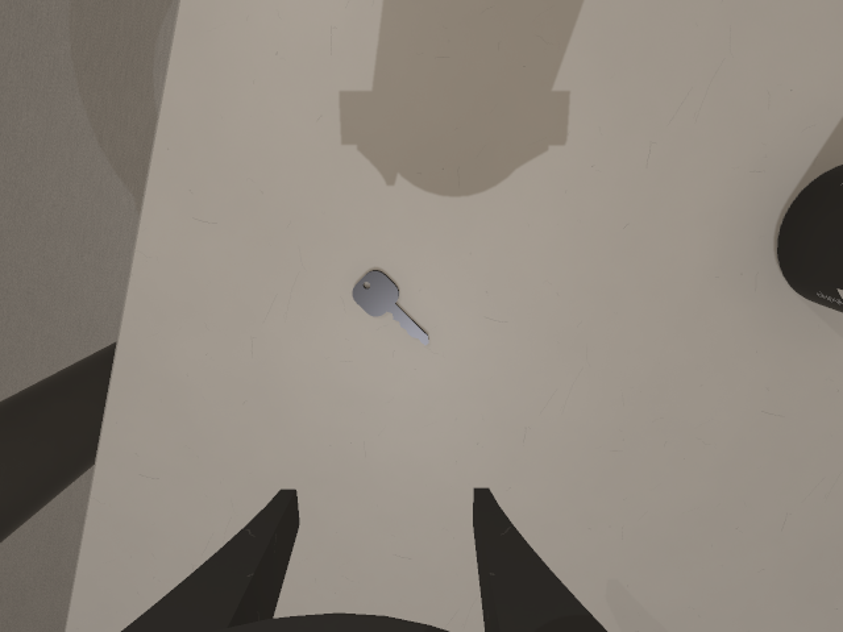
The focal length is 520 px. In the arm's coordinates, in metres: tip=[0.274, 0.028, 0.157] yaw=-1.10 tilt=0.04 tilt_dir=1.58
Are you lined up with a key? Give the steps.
Key: pixel (385, 302)
Spot straight below the gripper: (420, 312)
Error right in the picture: about -0.019 m
Error up in the picture: about 0.006 m
Picture right, in the arm's axes = (cos(yaw), sin(yaw)) = (cos(-1.10), sin(-1.10)) = (0.454, -0.891)
Picture up, in the arm's axes = (-sin(yaw), cos(yaw)) = (0.891, 0.454)
Move = error right * picture right + error up * picture up = -0.019 * (0.454, -0.891) + 0.006 * (0.891, 0.454) = (-0.003, 0.020) m
New position = tip + move = (0.274, 0.028) + (-0.003, 0.020) = (0.271, 0.048) m
Distance to move = sqrt((-0.003)^2 + 0.020^2) = 0.02022 m
Lined up (within 0.02 m)? 0.02022 >= 0.02, so no
